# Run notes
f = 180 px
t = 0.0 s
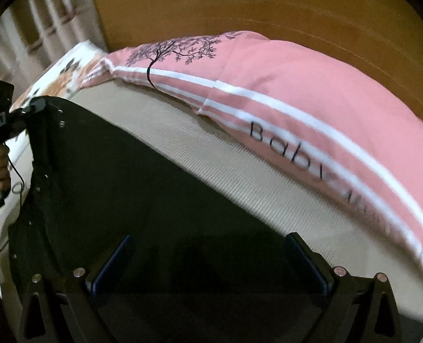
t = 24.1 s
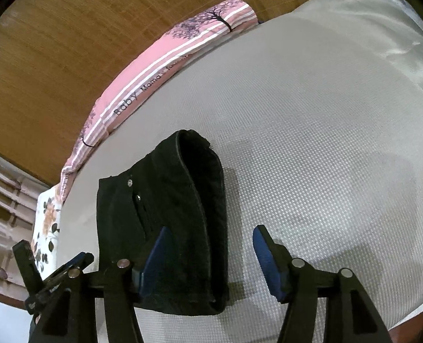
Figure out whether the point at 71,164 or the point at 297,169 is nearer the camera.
the point at 297,169

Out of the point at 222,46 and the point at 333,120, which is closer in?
the point at 333,120

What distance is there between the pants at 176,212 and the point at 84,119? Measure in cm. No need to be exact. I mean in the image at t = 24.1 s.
79 cm

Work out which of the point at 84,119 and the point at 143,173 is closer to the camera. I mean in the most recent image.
the point at 143,173

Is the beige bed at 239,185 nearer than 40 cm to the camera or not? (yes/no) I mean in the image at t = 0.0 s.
yes

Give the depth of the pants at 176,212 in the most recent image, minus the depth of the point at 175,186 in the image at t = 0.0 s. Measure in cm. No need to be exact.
-4 cm

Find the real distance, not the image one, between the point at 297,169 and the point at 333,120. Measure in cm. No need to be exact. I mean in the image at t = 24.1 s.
7 cm

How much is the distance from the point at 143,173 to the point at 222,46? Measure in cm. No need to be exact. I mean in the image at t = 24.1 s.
39 cm

